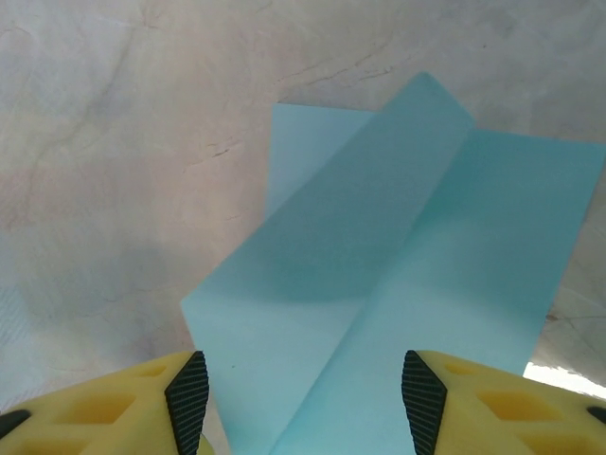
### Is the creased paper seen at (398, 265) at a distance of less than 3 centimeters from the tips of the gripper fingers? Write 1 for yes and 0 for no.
0

